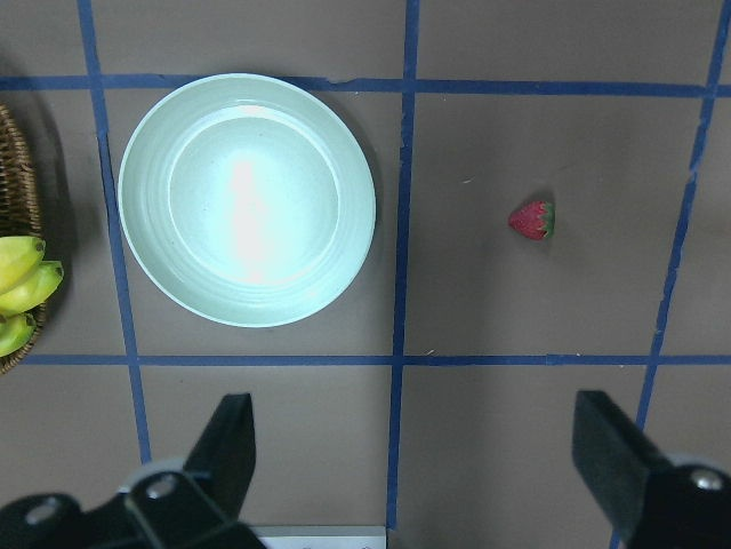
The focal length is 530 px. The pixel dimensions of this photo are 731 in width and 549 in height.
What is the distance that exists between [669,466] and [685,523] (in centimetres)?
2.4

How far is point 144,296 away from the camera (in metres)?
0.460

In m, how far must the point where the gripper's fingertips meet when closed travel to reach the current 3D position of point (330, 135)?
0.289

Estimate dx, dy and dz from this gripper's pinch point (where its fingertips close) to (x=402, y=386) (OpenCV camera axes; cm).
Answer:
(1.4, 6.6, 33.9)

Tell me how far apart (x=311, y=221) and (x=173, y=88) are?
0.144m

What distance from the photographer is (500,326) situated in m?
0.481

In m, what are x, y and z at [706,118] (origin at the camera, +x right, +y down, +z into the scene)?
(0.266, -0.124, 0.427)

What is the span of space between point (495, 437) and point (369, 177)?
284 millimetres

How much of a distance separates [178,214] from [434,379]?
0.267m

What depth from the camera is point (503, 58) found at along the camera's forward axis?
40.6cm

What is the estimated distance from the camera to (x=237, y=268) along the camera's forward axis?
44.7cm

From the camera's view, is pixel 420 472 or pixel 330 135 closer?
pixel 330 135

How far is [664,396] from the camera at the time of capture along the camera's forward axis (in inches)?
20.21

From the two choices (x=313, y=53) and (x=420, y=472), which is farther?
(x=420, y=472)

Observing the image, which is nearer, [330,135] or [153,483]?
[153,483]

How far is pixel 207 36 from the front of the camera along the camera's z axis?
1.294ft

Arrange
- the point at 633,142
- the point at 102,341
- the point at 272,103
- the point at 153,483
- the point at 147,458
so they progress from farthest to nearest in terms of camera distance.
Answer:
the point at 147,458, the point at 102,341, the point at 633,142, the point at 272,103, the point at 153,483

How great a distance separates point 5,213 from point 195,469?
15.94 inches

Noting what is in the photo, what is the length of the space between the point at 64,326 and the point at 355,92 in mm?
322

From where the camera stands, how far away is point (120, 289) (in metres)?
0.457

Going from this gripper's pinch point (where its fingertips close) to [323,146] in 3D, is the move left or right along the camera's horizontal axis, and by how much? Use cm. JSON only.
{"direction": "left", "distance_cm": 5.1}

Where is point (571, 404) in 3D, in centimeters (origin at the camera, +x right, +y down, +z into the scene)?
(18.9, 12.5, 51.2)

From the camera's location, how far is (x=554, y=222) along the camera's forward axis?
0.427m

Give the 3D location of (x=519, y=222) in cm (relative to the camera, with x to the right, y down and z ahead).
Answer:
(11.7, -4.1, 43.5)

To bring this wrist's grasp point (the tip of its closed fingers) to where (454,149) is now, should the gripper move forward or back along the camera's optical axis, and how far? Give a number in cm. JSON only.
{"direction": "forward", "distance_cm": 26.8}

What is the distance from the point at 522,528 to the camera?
0.560 m

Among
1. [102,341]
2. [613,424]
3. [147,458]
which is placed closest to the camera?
[613,424]
